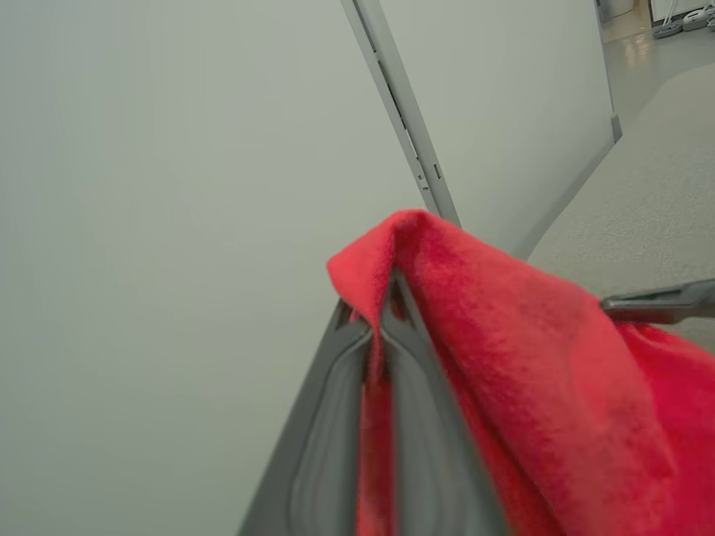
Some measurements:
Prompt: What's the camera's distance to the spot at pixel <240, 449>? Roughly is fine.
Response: 60 centimetres.

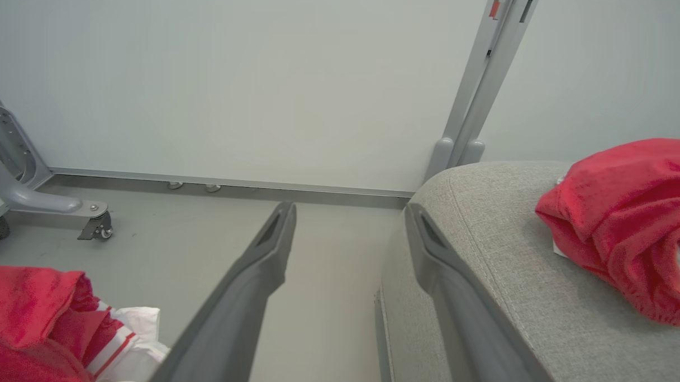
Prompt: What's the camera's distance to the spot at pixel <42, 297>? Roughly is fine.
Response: 17 centimetres.

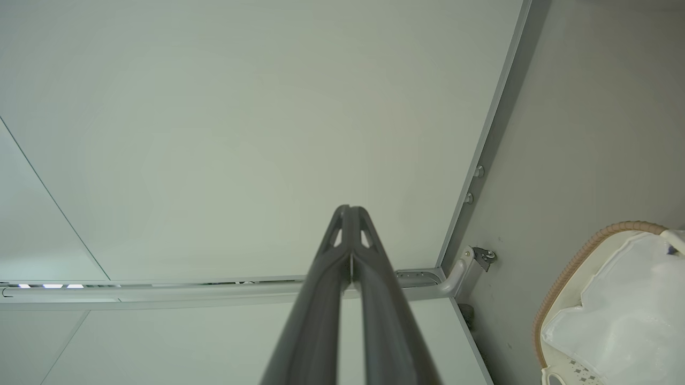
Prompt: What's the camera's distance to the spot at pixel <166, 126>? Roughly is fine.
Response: 60 centimetres.

